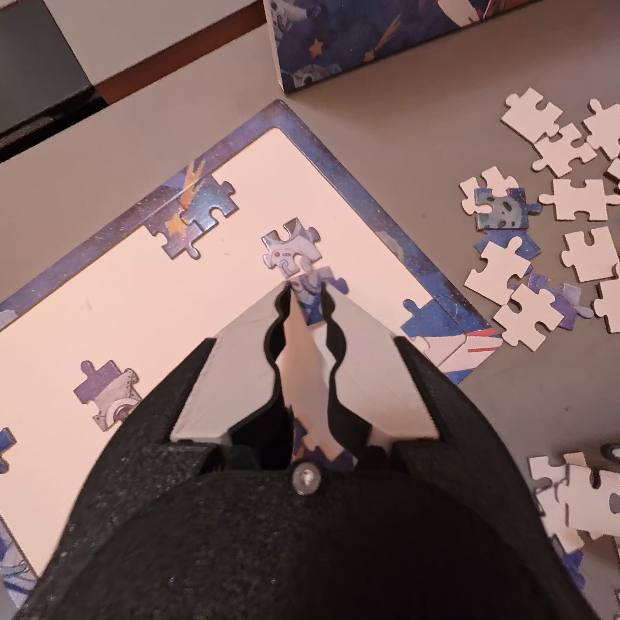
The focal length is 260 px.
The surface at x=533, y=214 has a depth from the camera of 166 mm.
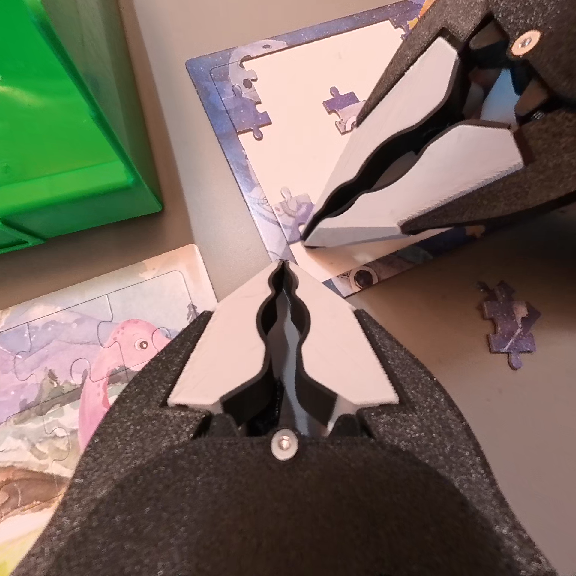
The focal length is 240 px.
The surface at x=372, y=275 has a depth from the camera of 157 mm.
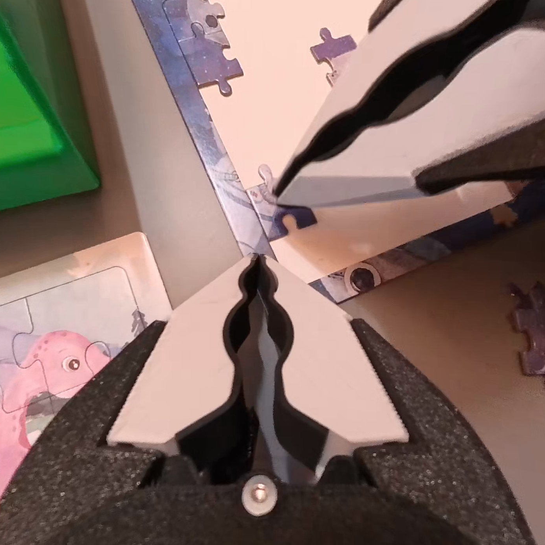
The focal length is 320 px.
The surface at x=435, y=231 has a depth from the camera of 169 mm.
